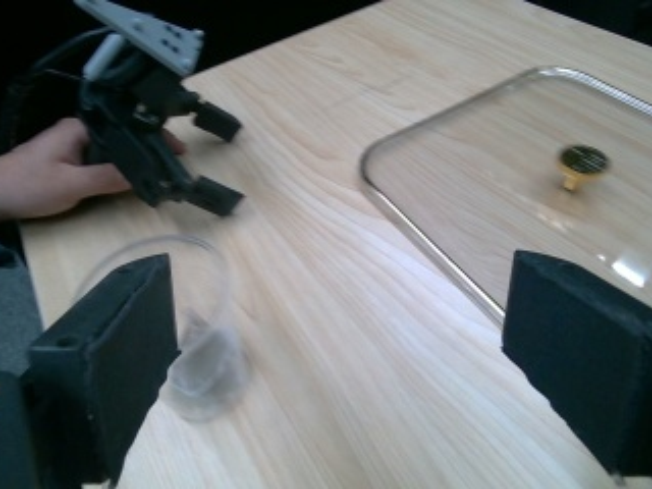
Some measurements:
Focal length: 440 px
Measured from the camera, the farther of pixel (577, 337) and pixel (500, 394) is pixel (500, 394).
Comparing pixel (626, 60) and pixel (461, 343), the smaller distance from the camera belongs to pixel (461, 343).
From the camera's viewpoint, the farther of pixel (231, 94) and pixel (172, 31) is pixel (231, 94).
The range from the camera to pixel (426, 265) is 0.303m.
